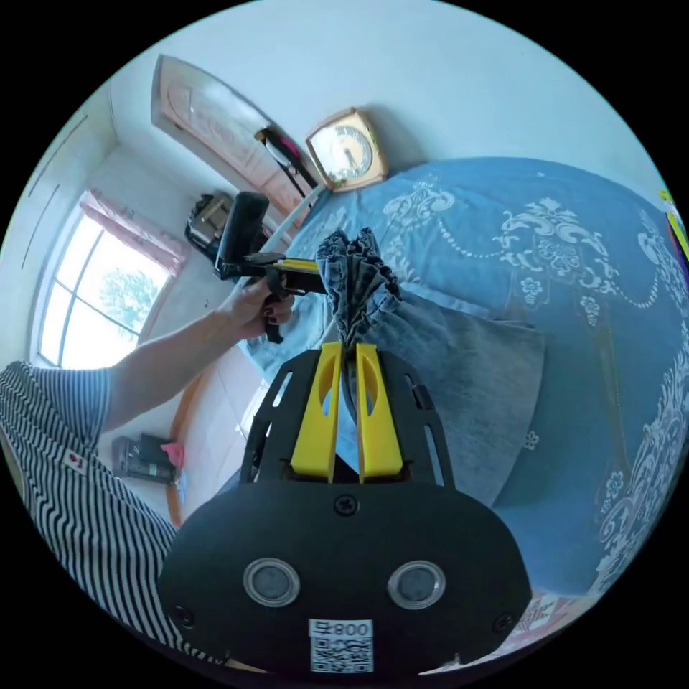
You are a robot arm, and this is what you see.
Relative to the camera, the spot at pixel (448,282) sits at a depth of 339 mm.
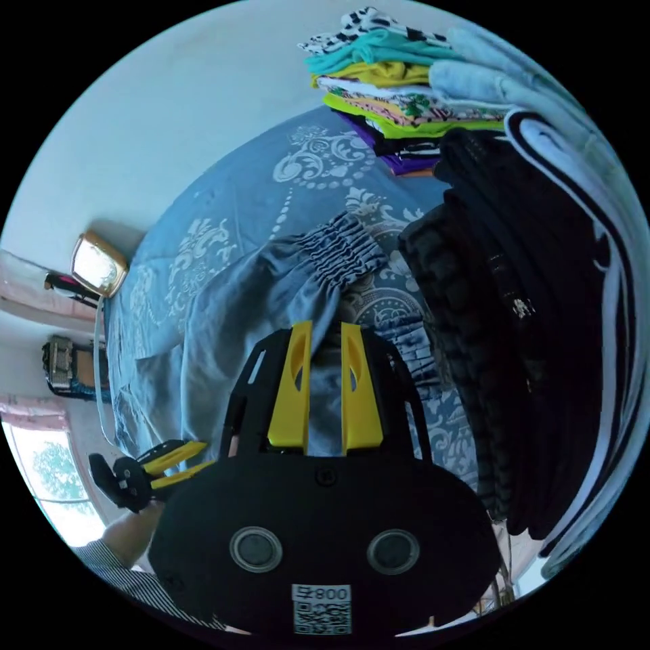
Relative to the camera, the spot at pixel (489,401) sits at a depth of 126 mm.
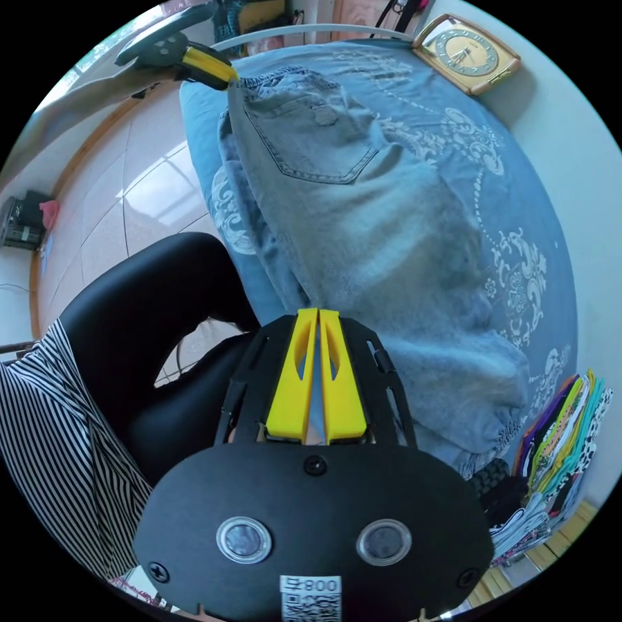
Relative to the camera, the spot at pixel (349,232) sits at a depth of 255 mm.
